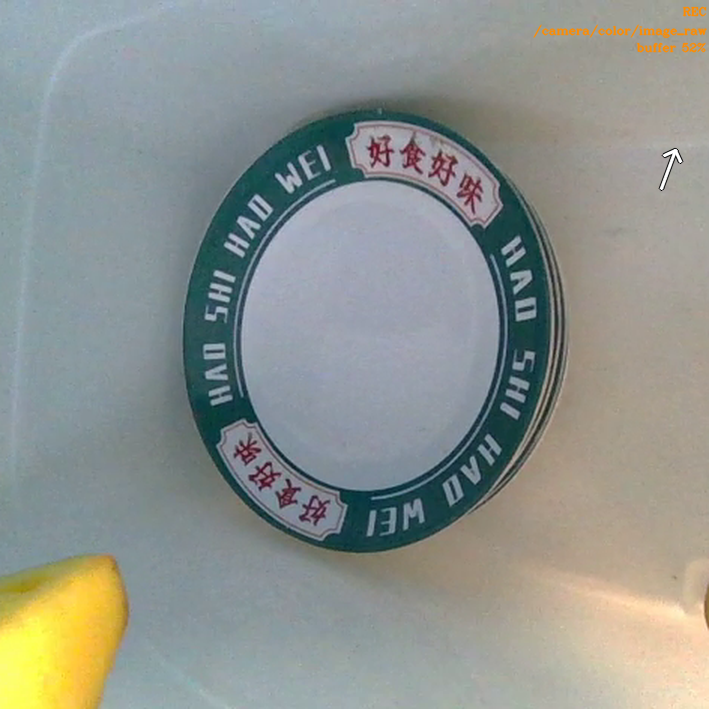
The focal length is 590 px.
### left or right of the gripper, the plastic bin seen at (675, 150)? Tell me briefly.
Right, that's it.

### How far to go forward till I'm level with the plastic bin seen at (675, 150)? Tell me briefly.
7.2 inches ahead.

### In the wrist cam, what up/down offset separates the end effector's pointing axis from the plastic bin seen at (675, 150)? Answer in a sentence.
Move 1.8 inches up.

